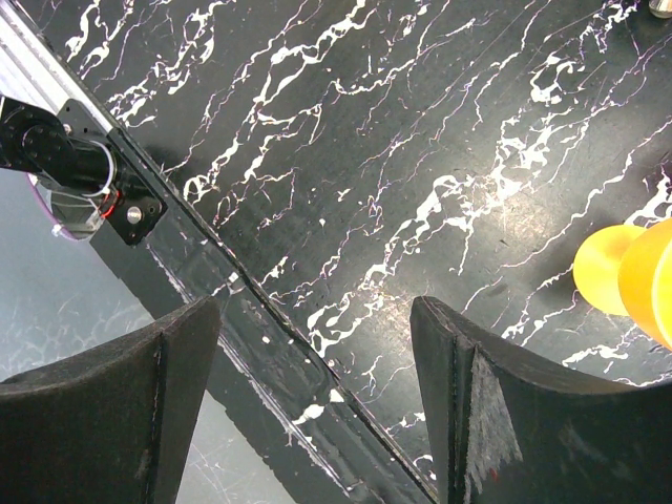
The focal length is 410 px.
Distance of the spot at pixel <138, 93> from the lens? 47.8 centimeters from the camera.
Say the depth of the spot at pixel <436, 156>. Roughly 37.9 centimeters.
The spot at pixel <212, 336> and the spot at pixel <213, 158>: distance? Roughly 35.0 centimeters.
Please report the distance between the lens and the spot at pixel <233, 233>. 44.4 centimeters from the camera.
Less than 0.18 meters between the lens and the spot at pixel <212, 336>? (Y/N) Y
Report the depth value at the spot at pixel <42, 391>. Somewhere near 6.1 centimeters.
